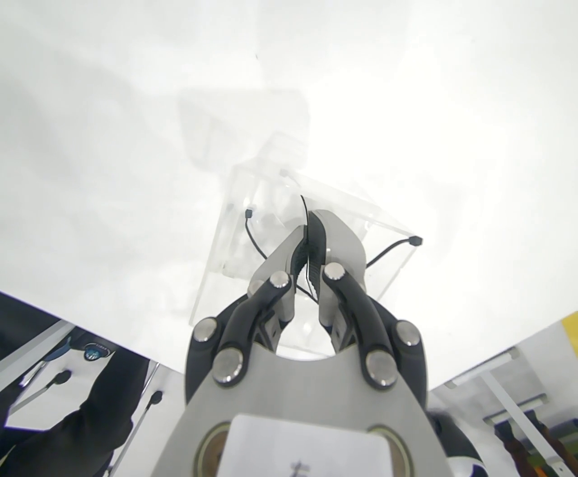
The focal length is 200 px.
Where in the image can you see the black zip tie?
[414, 241]

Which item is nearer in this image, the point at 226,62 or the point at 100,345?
the point at 226,62

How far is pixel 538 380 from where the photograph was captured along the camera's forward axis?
1392 mm

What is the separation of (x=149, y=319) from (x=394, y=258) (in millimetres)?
202

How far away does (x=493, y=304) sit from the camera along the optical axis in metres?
0.18

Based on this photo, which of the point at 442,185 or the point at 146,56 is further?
the point at 442,185

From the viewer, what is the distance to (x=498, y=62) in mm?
109

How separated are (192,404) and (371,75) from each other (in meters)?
0.15

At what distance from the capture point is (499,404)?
1466 mm

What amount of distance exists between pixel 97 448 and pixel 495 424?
246.3 cm

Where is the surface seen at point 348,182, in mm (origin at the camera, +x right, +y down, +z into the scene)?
(27, -26, 130)

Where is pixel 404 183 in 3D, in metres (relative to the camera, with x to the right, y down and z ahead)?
(0.065, -0.026, 0.132)

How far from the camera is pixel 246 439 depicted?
1.82 inches

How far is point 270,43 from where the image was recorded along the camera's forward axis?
10.0cm

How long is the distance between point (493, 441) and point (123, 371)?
269.1 centimetres

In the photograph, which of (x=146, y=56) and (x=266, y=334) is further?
(x=146, y=56)

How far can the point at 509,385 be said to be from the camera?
1.39 metres

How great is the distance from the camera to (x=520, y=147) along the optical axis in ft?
0.42

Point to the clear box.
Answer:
(226, 253)
